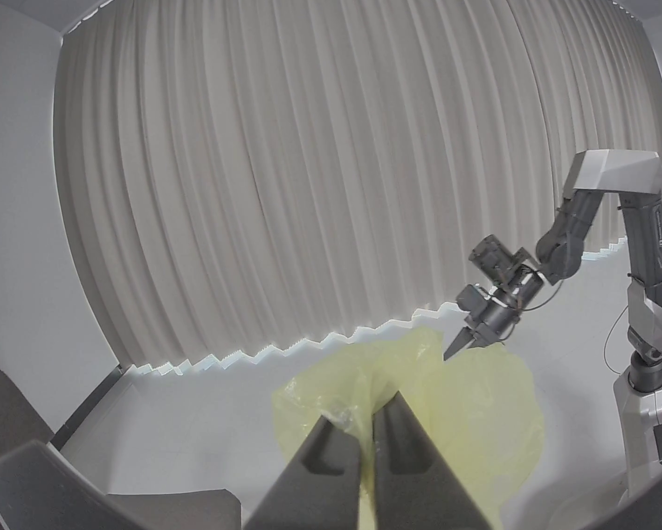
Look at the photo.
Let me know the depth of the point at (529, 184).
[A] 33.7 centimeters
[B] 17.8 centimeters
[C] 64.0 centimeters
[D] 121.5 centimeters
D
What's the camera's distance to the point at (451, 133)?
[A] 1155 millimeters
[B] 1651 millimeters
A
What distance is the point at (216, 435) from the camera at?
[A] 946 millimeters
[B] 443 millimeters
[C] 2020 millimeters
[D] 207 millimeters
A
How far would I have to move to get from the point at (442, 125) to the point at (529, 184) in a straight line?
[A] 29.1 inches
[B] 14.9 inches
A
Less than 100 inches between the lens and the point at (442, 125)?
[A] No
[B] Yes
B
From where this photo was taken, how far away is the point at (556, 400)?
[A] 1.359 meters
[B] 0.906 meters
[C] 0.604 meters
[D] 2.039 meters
C
